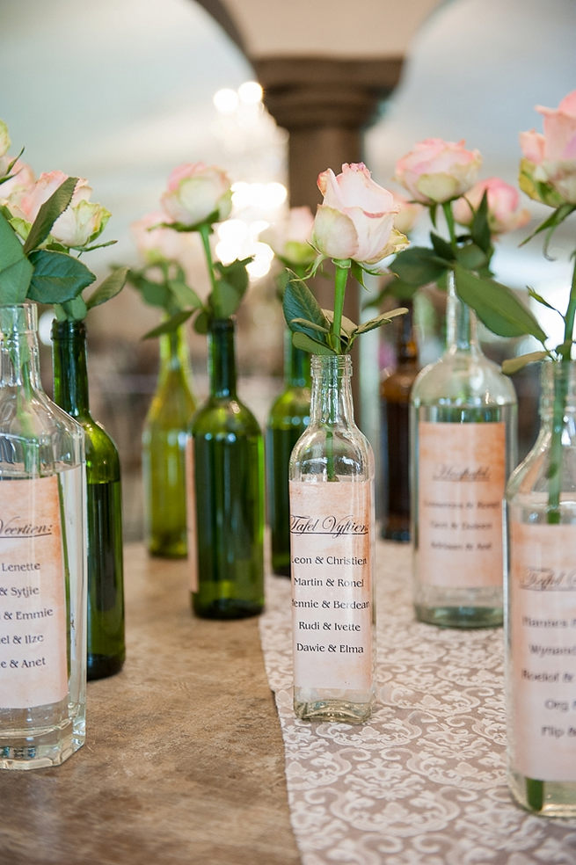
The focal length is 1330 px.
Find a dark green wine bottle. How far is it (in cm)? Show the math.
Location: (97, 505)
Edges: (70, 323), (115, 671)
Apparent span = √((115 − 70)² + (671 − 323)²) = 351 px
True span ≈ 28.2 cm
Distance from the camera = focal length × true span ÷ apparent span = 1330 × 28.2 ÷ 351 = 106.9 cm
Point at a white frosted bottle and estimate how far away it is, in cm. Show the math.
Location: (461, 477)
Edges: (453, 287), (455, 625)
Apparent span = √((455 − 453)² + (625 − 287)²) = 338 px
True span ≈ 30.2 cm
Distance from the camera = focal length × true span ÷ apparent span = 1330 × 30.2 ÷ 338 = 118.8 cm
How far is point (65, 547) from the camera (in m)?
0.918
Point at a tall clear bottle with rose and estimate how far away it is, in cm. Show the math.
Location: (336, 462)
Edges: (327, 717), (345, 168)
Apparent span = √((345 − 327)² + (717 − 168)²) = 549 px
True span ≈ 39.0 cm
Distance from the camera = focal length × true span ÷ apparent span = 1330 × 39.0 ÷ 549 = 94.5 cm
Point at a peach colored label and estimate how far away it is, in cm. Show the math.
Location: (331, 583)
Edges: (330, 483), (333, 686)
Apparent span = √((333 − 330)² + (686 − 483)²) = 203 px
True span ≈ 14.5 cm
Distance from the camera = focal length × true span ÷ apparent span = 1330 × 14.5 ÷ 203 = 95.0 cm
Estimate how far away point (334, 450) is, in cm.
95.1
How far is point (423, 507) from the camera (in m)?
1.199
